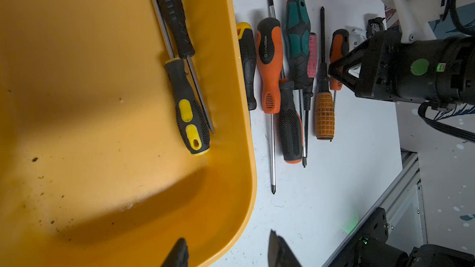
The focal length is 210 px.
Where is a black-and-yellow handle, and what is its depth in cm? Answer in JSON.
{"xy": [190, 116], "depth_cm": 18.7}
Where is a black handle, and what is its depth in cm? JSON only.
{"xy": [172, 8], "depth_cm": 18.0}
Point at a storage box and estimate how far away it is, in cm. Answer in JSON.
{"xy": [58, 104], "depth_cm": 15.4}
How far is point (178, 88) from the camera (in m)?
0.187
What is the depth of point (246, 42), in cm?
21.6
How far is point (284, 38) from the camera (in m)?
0.269
